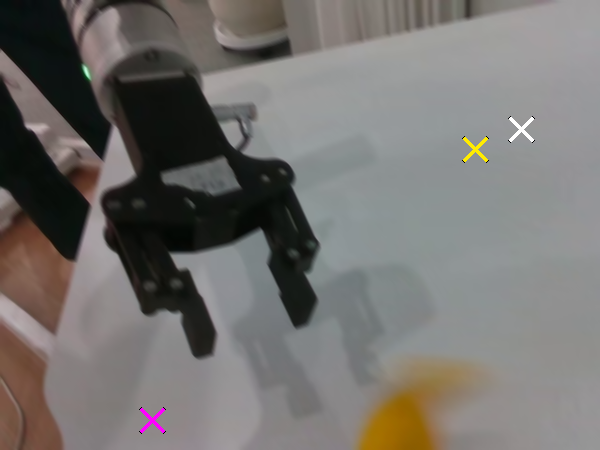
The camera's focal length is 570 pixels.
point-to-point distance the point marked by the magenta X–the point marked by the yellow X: 31.7 cm
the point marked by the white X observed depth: 47.5 cm
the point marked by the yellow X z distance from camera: 46.5 cm
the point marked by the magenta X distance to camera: 32.6 cm
